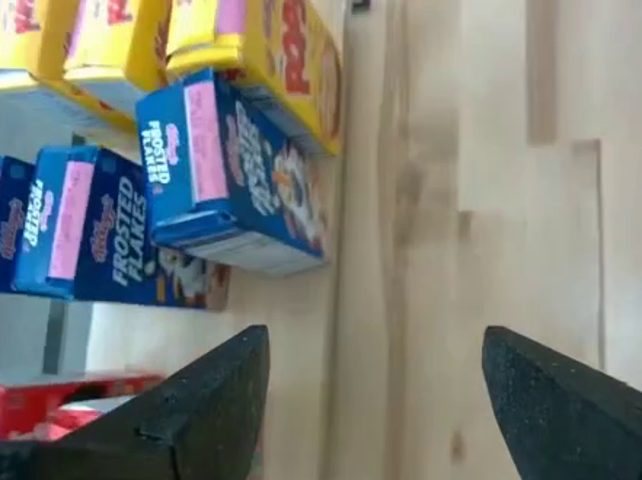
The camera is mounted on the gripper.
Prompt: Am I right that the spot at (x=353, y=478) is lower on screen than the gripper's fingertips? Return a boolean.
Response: true

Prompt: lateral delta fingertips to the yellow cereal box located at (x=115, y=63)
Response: 0.114 meters left

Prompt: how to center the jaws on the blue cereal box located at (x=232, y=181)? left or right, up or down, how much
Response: 0.053 meters left, 0.020 meters up

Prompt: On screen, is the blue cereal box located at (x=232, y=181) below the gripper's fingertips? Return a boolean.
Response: false

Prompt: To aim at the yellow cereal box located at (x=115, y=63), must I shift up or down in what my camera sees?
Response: up

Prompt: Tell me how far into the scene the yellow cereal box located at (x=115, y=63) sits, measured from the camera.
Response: 0.221 meters

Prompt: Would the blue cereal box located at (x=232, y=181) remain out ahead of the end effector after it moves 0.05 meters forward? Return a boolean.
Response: true

